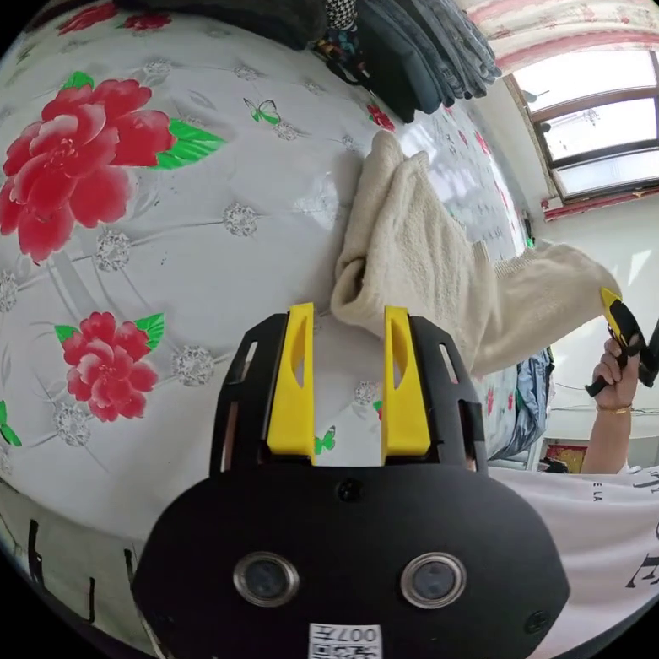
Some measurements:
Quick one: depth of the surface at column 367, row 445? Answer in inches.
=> Somewhere near 11.5in.
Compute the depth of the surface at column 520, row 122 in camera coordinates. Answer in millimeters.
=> About 959mm.
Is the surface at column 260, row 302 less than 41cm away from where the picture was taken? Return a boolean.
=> True
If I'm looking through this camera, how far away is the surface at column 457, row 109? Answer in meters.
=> 0.842m, roughly.
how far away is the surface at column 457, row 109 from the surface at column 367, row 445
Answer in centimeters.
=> Looks like 163.1cm.
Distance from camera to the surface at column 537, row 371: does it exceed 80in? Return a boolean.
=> False
